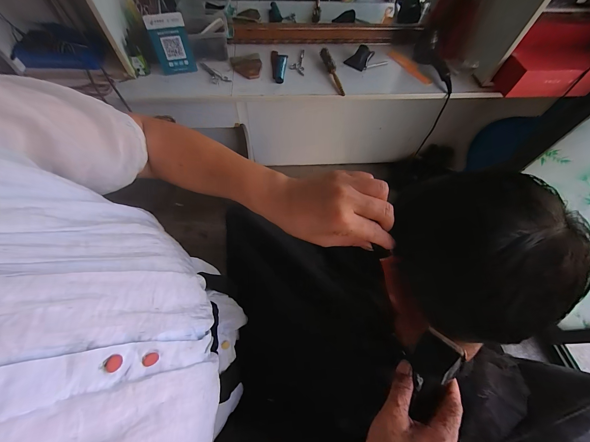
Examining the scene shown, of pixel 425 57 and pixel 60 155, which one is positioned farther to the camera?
pixel 425 57

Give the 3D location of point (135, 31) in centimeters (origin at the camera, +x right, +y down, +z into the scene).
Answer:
(-53.8, -63.7, 83.3)

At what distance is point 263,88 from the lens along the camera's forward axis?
0.884 metres

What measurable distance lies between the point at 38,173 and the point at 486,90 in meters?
1.262

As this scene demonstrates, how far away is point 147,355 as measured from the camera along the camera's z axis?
18.6 centimetres

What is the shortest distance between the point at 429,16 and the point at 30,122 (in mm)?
1435

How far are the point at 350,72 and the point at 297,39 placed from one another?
0.872 feet

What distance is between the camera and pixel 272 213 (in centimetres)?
25.5

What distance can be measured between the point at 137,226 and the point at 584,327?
1679 mm

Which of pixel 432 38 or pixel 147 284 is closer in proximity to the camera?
pixel 147 284

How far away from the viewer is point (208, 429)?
0.730 ft

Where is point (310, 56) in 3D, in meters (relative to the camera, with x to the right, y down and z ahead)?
(0.061, -0.655, 0.985)

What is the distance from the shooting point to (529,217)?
216mm

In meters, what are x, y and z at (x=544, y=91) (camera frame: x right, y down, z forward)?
(0.880, -0.459, 0.874)

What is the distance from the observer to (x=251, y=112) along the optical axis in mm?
937

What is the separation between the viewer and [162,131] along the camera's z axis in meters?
0.294

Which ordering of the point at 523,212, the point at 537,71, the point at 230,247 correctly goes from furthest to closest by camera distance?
1. the point at 537,71
2. the point at 230,247
3. the point at 523,212

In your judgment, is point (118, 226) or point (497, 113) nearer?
point (118, 226)

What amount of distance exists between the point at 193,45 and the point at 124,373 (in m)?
1.071

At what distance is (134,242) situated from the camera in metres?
0.214

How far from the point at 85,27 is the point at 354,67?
0.924m

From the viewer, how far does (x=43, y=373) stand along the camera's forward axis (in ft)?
0.448

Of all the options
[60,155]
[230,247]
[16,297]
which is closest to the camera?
[16,297]
